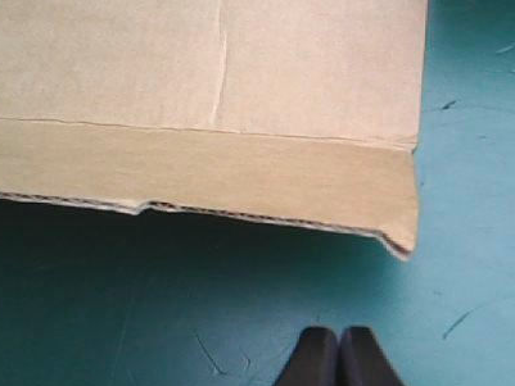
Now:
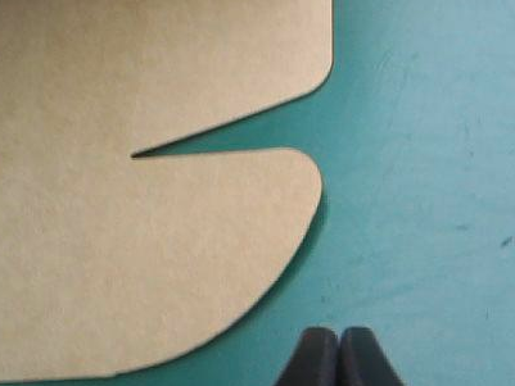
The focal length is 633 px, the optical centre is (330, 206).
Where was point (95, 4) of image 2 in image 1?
out of view
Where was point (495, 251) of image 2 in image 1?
[434, 115]
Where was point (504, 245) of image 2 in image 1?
[445, 108]
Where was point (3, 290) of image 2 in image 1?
out of view
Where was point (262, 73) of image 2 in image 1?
out of view
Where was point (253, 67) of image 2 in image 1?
out of view
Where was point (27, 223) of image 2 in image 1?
out of view
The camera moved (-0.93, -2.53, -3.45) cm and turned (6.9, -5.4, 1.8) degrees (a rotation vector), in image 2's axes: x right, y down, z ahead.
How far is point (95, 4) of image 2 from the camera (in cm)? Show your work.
Match in image 1: out of view, so can't triangulate
Estimated depth ≈ 33.2 cm
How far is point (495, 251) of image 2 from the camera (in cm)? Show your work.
Match in image 1: (434, 115)
Lens distortion: small
Corrected for the turn = (434, 115) rotated by (-6.9, 5.4, -1.8) degrees = (493, 187)
Shift in y = 187 − 251 = -64 px
Pixels from centre = 187 − 206 = -19 px
Depth = (focal length × move down − pixels from centre × move ahead) / shift = (633 × (-2.53) − (-19) × (-3.45)) / (-64) = (-1601.49 − 65.55) / (-64) = -1667.04 / (-64) = 26.0 cm
